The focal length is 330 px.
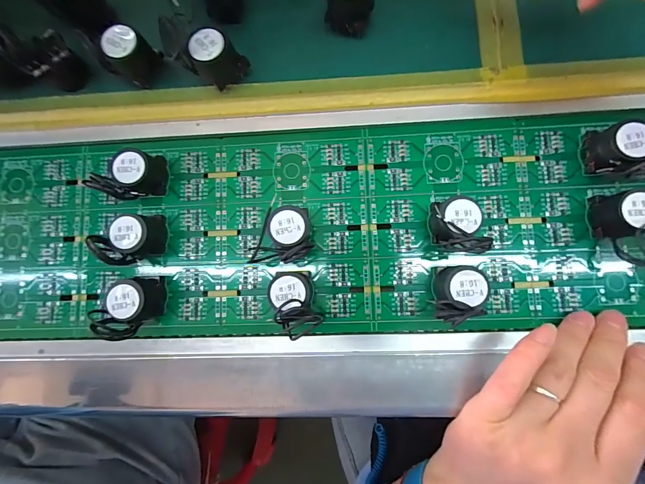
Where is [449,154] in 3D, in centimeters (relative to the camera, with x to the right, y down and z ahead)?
(8.3, -5.7, 21.7)

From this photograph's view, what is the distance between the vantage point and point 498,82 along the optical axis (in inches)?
8.06

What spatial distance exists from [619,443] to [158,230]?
276 millimetres

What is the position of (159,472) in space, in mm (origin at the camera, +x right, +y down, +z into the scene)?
(-199, 281, 404)

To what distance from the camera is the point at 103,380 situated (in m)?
0.627

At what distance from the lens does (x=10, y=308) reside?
0.229 meters

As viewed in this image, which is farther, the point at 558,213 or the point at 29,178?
the point at 29,178

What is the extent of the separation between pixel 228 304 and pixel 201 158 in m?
0.102

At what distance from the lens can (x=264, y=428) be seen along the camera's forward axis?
833 millimetres

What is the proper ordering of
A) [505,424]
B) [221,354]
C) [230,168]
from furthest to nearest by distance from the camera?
[230,168] → [221,354] → [505,424]

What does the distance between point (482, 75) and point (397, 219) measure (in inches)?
4.04

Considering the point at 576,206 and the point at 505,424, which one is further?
the point at 576,206

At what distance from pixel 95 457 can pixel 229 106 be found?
1.330 feet

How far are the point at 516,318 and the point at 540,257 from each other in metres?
0.041

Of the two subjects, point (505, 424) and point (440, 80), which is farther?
point (440, 80)

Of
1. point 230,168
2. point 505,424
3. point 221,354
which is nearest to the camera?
point 505,424

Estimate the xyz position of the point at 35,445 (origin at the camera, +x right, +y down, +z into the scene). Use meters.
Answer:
(-0.316, 0.224, 0.364)

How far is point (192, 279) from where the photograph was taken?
22.0 cm

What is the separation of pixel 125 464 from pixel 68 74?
0.408 m

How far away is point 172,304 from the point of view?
0.721ft

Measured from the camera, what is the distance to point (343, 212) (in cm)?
21.9

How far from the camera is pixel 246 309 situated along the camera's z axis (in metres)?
0.216

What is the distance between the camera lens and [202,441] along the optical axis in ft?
1.583
